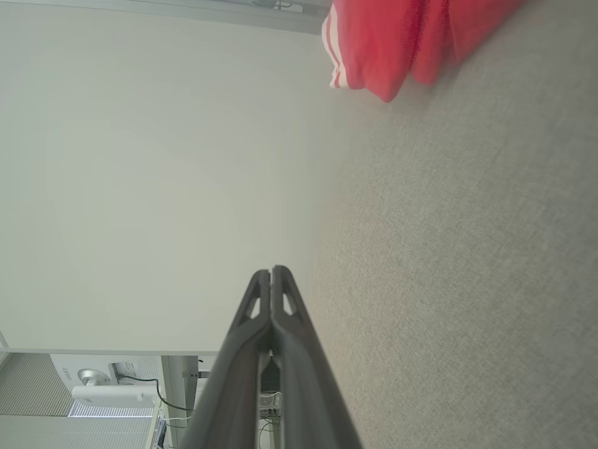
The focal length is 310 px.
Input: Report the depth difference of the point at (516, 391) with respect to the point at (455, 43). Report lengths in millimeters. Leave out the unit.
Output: -28
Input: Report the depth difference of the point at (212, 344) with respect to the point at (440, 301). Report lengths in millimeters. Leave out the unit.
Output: 654
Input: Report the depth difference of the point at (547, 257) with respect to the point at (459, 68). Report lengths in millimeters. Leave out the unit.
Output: -49
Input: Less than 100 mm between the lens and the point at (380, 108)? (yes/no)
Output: No.
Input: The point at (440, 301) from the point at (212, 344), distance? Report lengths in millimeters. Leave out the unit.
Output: 792
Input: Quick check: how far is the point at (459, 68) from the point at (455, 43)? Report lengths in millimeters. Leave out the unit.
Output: 15
